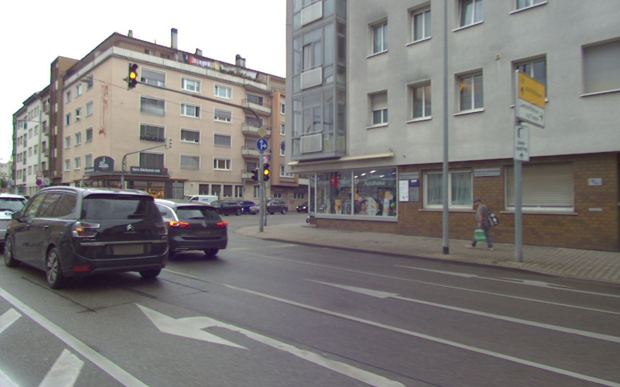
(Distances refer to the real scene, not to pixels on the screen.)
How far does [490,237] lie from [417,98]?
666 cm

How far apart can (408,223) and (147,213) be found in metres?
11.9

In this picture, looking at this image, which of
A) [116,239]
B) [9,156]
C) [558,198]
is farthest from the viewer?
[9,156]

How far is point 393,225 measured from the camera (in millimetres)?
17333

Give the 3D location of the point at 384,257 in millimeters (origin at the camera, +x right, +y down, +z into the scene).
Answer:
(2111, 1781, 12290)

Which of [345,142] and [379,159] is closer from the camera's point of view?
[379,159]

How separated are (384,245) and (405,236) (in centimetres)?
253

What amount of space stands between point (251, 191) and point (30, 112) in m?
41.9

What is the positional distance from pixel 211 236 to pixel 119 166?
34.6 m

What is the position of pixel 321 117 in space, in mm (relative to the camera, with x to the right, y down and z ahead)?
(483, -3316, 18808)

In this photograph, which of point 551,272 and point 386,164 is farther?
point 386,164

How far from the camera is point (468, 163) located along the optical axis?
15178mm

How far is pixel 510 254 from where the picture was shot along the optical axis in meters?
12.0

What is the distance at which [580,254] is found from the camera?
1183cm

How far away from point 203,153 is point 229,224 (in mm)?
38643

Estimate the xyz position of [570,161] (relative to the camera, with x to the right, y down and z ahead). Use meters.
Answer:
(7.73, -0.94, 13.18)

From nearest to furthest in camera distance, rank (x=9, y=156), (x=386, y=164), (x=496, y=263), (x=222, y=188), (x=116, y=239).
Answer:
(x=116, y=239)
(x=496, y=263)
(x=386, y=164)
(x=222, y=188)
(x=9, y=156)

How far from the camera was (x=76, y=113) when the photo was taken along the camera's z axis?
47589 millimetres

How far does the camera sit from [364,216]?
18.2 metres

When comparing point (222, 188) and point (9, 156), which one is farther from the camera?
point (9, 156)

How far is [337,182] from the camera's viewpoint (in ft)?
63.7

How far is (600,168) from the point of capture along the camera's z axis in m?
12.6

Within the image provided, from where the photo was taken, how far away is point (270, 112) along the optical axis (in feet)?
176
